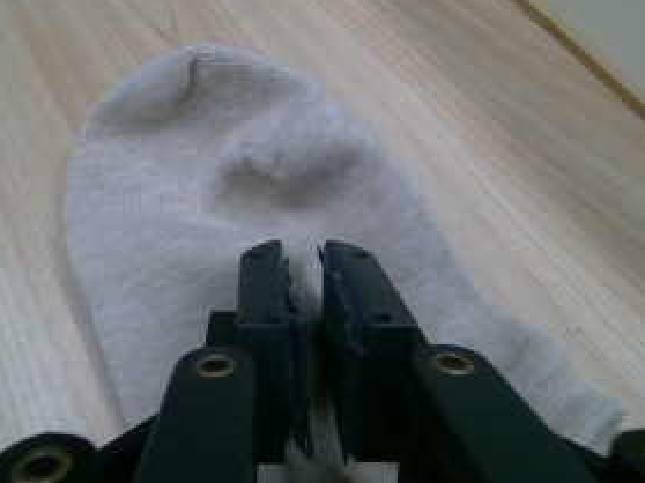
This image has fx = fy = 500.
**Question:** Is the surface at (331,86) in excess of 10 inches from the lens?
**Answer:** Nope.

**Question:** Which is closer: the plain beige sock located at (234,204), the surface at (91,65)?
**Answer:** The plain beige sock located at (234,204).

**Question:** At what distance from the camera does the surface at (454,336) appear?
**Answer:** 4.0 inches.

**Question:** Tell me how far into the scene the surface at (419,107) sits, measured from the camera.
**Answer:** 6.0 inches.

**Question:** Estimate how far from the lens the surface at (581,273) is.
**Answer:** 5.0 inches.

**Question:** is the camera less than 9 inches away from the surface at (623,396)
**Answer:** Yep.

